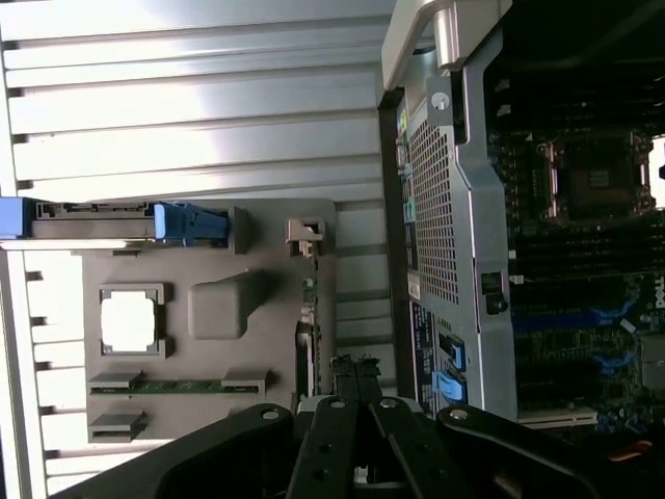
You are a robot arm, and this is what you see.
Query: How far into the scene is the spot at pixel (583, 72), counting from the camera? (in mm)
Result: The spot at pixel (583, 72) sits about 334 millimeters away.
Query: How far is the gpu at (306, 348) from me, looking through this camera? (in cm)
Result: It's roughly 28.2 centimeters from the lens.
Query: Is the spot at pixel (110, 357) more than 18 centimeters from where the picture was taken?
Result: Yes
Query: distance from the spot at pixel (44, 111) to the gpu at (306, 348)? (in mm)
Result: Somewhere around 311 millimeters.
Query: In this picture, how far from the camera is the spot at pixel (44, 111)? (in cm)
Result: Its depth is about 35.5 centimeters.
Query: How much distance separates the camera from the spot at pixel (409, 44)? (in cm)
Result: Looks like 23.0 centimeters.
